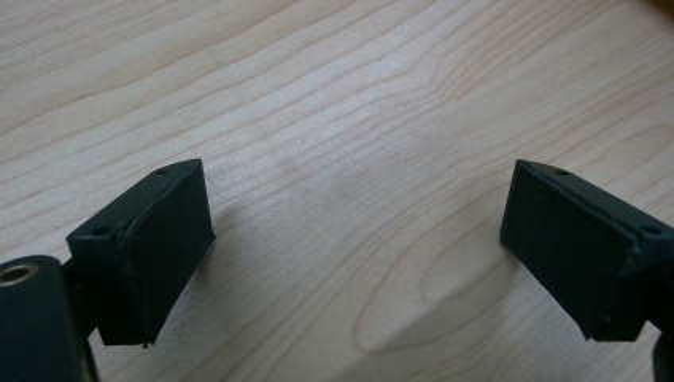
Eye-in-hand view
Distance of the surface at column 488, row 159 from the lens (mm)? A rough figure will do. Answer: 116
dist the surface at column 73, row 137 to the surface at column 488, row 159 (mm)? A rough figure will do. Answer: 141
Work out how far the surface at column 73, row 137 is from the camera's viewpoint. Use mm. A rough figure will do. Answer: 116
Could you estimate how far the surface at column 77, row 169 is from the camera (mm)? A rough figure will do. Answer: 112
